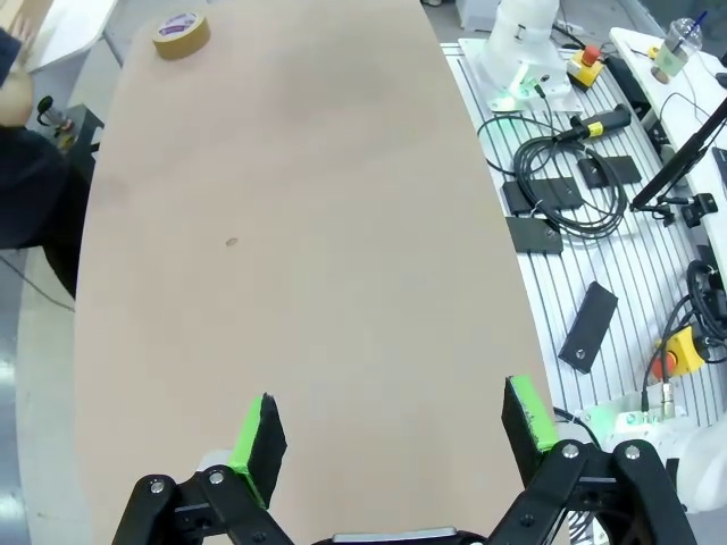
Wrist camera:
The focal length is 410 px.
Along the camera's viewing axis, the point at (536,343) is 459 mm out.
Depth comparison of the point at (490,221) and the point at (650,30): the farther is the point at (650,30).
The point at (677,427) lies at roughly 447 mm from the camera.
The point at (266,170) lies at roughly 538 mm from the camera.
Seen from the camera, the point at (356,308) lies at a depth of 473 mm.
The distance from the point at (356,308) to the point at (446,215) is 169 mm.
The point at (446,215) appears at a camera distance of 516 mm.
